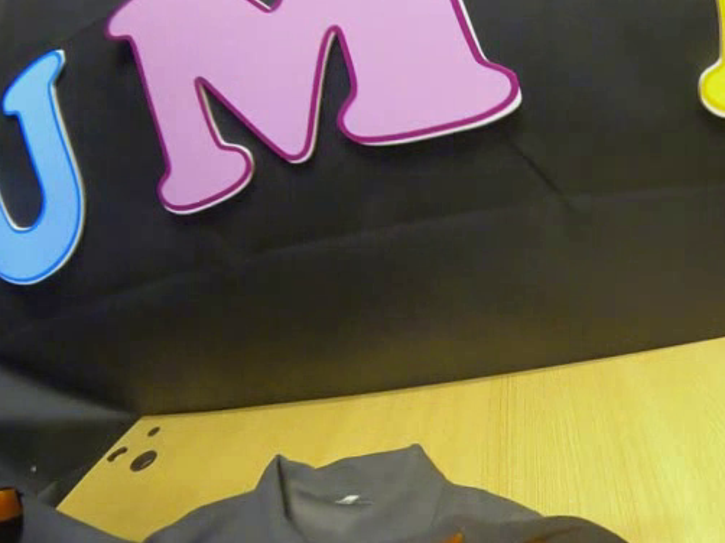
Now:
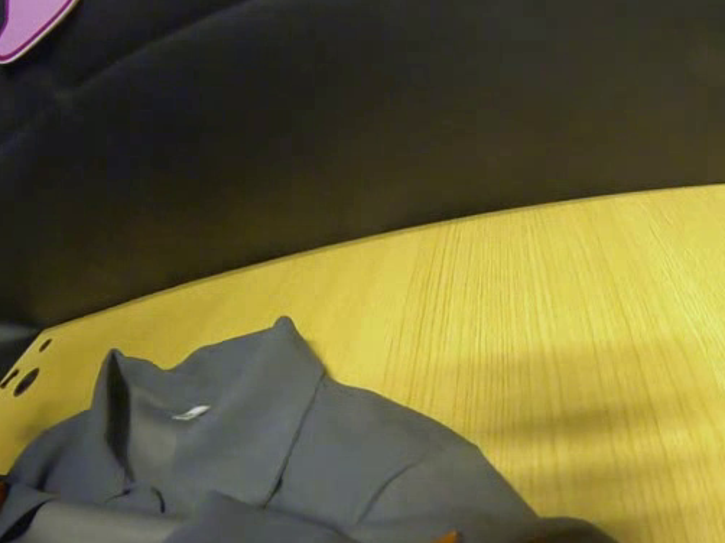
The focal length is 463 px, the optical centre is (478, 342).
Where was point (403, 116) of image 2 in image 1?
[483, 309]
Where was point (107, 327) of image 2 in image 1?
[223, 426]
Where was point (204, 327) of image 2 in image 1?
[332, 439]
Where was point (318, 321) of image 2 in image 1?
[427, 442]
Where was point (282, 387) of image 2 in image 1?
[422, 488]
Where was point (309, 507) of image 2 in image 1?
out of view
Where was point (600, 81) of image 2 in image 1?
[610, 286]
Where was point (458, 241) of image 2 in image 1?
[515, 390]
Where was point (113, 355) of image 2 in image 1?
[279, 458]
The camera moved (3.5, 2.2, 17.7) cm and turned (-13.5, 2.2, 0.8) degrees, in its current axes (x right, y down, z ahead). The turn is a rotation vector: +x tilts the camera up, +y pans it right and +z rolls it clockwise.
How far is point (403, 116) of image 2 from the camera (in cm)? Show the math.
In image 1: (483, 309)
Lens distortion: too large to triangulate
Depth by eye ≈ 26.5 cm
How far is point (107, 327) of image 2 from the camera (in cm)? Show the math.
In image 1: (223, 426)
Lens distortion: too large to triangulate
Depth by eye ≈ 38.1 cm
